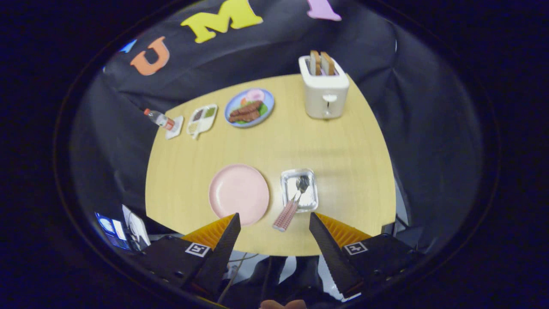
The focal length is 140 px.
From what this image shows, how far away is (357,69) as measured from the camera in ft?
1.749

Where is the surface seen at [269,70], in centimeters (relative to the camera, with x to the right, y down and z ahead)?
(-5.0, -53.9, 60.5)

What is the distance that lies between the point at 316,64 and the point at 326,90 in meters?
0.121

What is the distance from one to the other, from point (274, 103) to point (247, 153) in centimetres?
24.8

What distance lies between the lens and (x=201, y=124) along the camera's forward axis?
0.511 metres

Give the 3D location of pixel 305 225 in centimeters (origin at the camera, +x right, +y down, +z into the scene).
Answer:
(7.0, 20.4, 31.1)

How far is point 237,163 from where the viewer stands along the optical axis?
39.7cm

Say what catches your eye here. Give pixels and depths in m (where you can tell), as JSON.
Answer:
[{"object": "bare pink plate", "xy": [238, 194], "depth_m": 0.379}, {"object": "small bottle", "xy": [159, 119]}, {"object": "wire cutlery holder", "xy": [299, 189]}, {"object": "divided tray", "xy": [202, 119], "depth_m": 0.520}, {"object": "white toaster", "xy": [324, 88], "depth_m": 0.285}, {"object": "round wooden desk", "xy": [300, 141], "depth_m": 0.414}]

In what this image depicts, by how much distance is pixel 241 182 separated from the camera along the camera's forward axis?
39.1cm

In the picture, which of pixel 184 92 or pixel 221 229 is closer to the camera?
pixel 221 229

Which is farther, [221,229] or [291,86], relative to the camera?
[291,86]

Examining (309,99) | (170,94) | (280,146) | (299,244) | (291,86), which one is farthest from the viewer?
(170,94)

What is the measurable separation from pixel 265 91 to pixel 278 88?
74 millimetres

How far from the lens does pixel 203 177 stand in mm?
427

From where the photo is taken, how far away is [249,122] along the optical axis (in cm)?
44.5

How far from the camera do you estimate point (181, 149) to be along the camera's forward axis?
0.497 m

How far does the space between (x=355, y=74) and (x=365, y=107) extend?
1.295 ft

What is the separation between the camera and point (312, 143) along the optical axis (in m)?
0.404
